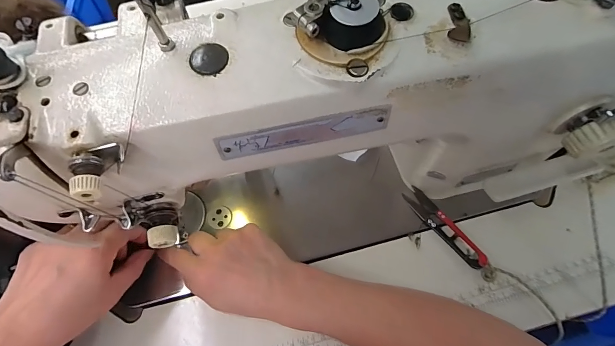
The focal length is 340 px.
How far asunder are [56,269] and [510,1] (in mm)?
362

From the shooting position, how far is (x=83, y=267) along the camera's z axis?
0.270 meters

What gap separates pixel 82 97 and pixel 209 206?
223mm

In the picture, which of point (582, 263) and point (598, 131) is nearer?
point (598, 131)

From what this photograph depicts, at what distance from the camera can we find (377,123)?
21.1 cm

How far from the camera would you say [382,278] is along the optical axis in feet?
1.159

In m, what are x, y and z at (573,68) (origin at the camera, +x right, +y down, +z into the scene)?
(0.167, -0.066, 0.212)

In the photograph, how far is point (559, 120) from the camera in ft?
0.868

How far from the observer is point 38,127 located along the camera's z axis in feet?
0.582

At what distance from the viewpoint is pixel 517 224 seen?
439 millimetres

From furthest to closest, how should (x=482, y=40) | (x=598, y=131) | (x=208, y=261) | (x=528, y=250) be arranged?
(x=528, y=250), (x=208, y=261), (x=598, y=131), (x=482, y=40)

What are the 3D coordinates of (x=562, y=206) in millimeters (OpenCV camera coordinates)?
(282, 36, 375)

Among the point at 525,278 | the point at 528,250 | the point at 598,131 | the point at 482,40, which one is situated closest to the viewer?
the point at 482,40

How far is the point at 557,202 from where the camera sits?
0.382 meters

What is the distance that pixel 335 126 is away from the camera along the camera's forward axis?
0.206 metres

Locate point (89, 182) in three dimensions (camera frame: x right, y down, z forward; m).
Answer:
(-0.111, 0.005, 0.174)

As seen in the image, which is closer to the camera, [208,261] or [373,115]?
[373,115]

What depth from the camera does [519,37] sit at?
0.641 ft

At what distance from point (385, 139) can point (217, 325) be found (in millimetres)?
249

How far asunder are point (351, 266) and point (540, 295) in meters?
0.187

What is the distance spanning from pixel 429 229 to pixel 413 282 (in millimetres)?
60

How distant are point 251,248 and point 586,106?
29.3 cm
